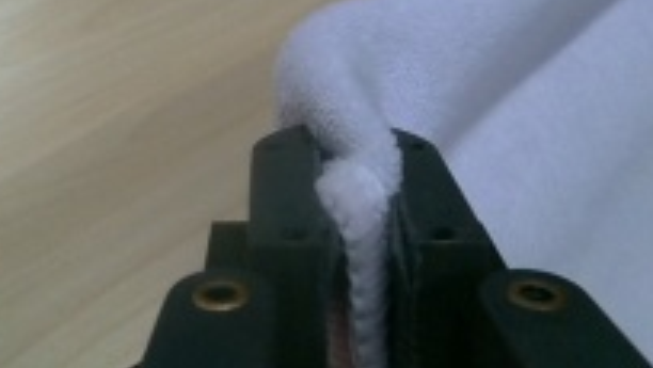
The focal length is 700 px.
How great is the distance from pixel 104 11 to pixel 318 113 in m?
0.245

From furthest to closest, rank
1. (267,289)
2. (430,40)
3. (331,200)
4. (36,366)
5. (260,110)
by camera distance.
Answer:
(260,110)
(36,366)
(430,40)
(331,200)
(267,289)

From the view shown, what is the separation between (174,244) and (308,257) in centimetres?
18.5

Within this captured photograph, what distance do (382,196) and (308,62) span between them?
0.132 feet

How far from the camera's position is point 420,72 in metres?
0.151

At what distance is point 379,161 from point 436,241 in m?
0.023

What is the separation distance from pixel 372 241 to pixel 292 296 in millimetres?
17

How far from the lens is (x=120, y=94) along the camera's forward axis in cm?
29.5

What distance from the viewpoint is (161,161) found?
0.278 metres

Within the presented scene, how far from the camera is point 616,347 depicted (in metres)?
0.066

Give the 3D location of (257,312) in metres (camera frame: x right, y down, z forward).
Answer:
(-0.007, 0.013, 0.069)

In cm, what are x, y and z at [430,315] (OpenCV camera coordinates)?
(1.1, 1.5, 8.0)

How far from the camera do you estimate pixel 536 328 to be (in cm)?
6.8

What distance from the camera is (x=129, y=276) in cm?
24.3

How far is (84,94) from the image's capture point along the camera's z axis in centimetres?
29.0

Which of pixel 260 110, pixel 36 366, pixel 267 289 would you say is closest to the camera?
pixel 267 289

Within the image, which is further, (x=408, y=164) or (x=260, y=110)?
(x=260, y=110)

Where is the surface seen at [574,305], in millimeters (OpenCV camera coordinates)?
(24, 12, 72)

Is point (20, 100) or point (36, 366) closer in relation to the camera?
point (36, 366)

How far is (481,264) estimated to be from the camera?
0.260 ft

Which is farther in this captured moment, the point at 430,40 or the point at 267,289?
the point at 430,40

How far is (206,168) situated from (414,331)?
211 millimetres

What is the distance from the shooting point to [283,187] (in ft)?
0.301
